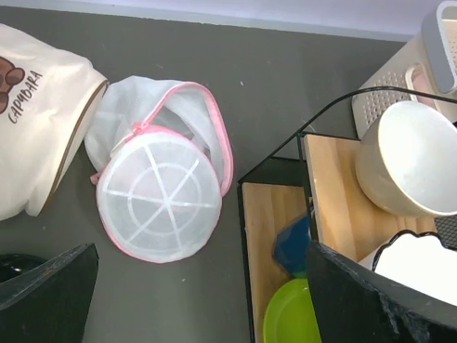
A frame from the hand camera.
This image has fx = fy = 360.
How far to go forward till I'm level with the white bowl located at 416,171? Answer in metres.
0.186
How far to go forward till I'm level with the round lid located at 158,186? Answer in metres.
0.208
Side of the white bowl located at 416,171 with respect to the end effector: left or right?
right
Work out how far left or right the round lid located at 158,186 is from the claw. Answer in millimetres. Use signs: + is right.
-48
